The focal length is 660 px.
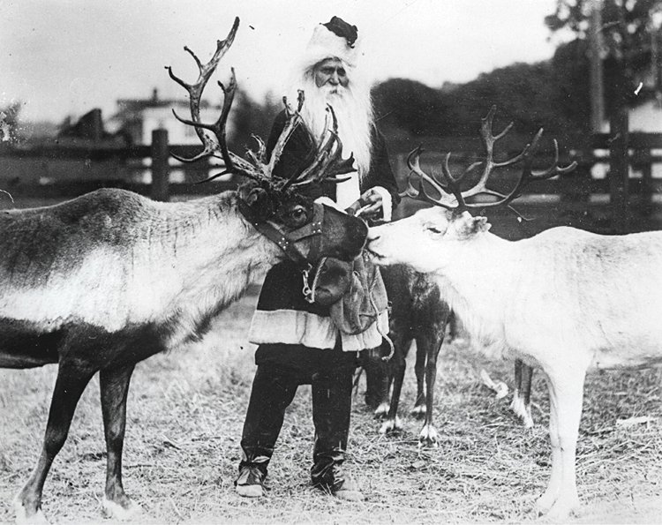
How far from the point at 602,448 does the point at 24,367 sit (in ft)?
14.4

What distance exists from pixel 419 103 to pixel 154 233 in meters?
3.71

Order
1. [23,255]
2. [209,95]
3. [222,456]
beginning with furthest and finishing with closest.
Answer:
[209,95]
[222,456]
[23,255]

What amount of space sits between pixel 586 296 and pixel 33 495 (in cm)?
381

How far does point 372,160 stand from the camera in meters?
5.22

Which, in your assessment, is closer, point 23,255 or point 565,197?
point 23,255

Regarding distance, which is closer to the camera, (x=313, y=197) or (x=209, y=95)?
(x=313, y=197)

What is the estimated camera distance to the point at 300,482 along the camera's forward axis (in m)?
4.97

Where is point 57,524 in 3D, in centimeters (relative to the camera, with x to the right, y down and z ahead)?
(-178, 171, 434)

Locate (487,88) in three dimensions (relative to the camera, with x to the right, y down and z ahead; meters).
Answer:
(1.64, -1.82, 6.95)

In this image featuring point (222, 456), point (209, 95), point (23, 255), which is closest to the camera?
point (23, 255)

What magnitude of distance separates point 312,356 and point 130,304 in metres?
1.29

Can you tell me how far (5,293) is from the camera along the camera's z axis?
166 inches

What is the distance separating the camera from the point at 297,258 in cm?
452

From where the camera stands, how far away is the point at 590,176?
7.02 m

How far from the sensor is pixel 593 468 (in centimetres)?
501

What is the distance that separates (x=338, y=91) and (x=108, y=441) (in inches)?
120

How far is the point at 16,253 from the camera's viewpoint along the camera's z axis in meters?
4.30

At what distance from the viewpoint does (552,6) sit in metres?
6.30

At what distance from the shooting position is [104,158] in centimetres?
653

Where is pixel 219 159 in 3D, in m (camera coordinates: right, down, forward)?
(-0.77, -0.71, 4.55)

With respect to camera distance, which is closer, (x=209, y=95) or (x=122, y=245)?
(x=122, y=245)

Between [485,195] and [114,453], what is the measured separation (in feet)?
17.2
